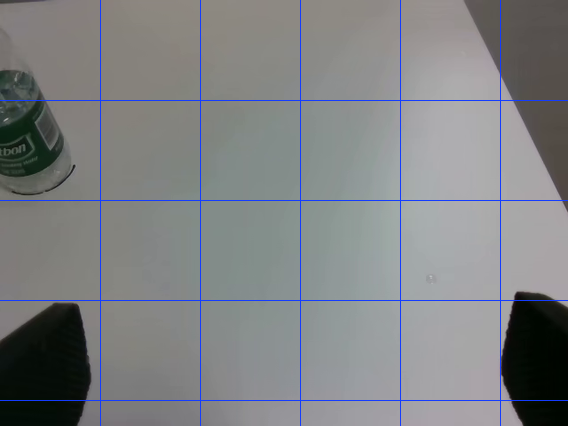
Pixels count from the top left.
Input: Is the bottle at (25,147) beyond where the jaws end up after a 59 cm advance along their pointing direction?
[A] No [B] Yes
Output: A
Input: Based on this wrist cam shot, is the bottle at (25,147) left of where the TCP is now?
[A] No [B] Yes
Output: B
